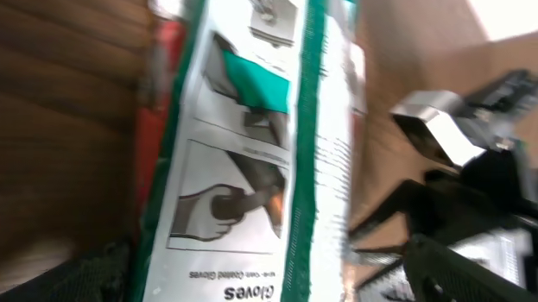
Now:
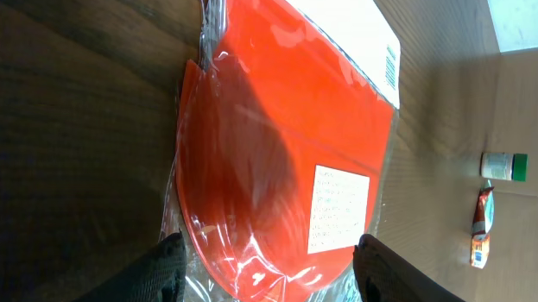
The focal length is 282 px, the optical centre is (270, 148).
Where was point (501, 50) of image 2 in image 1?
[491, 39]
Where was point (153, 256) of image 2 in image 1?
on the gripper
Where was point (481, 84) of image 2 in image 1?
[469, 76]
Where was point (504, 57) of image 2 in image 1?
[496, 45]
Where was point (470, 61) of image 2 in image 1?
[452, 57]
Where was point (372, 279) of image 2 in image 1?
on the gripper
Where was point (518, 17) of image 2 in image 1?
[499, 8]
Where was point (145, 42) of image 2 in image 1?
[113, 102]
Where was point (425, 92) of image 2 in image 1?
[401, 95]
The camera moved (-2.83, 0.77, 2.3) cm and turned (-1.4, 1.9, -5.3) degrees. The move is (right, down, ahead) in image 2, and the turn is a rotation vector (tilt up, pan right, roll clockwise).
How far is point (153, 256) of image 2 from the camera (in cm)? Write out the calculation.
In image 1: it moves with the camera, so can't triangulate
Depth ≈ 7.4 cm
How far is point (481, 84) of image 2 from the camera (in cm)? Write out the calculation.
In image 1: (469, 76)
Lens distortion: small
Without the rotation = (469, 76) rotated by (1.4, -1.9, 5.3) degrees = (462, 88)
Shift in x = 462 - 481 = -19 px
Pixels from centre = 462 - 270 = 192 px
Depth = (focal length × move right - pixels from centre × move ahead) / shift = (282 × (-2.83) - 192 × 2.3) / (-19) = (-798.06 - 441.6) / (-19) = -1239.66 / (-19) = 65.2 cm
